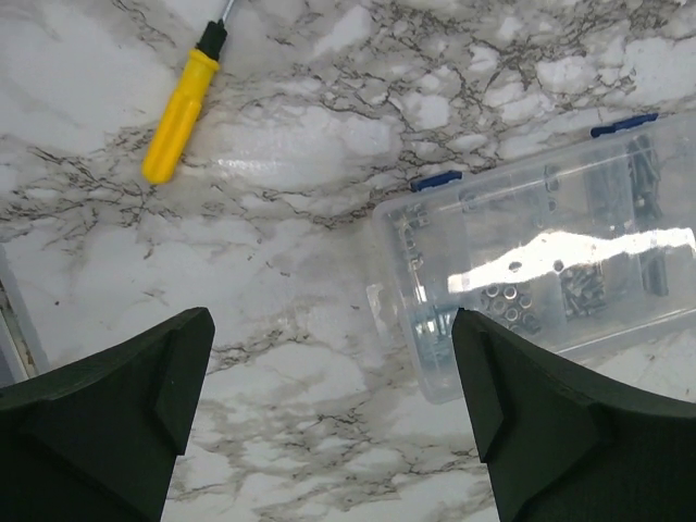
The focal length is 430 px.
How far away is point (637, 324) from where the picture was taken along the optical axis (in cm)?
32.0

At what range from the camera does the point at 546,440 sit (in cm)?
8.3

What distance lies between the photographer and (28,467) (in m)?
0.066

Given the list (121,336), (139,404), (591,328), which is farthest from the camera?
(591,328)

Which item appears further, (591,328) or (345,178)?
(591,328)

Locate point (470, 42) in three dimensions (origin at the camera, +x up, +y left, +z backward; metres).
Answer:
(0.141, -0.075, -0.266)

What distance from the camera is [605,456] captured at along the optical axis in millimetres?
64

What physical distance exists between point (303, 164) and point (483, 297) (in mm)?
154

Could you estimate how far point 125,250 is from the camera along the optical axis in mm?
280

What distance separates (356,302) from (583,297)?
164 mm

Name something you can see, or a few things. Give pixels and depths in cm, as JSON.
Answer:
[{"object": "yellow screwdriver", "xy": [179, 114], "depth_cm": 24.7}, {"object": "box", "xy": [544, 283], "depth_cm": 30.0}]

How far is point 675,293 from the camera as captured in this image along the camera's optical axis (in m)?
0.317

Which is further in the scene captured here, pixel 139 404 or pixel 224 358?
pixel 224 358

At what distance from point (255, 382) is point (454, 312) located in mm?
152

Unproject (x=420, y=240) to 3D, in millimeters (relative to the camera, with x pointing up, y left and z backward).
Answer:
(17, -47, -291)

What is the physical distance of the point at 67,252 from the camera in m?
0.278

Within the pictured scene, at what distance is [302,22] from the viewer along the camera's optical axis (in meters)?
0.257

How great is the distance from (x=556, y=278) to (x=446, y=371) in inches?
4.05
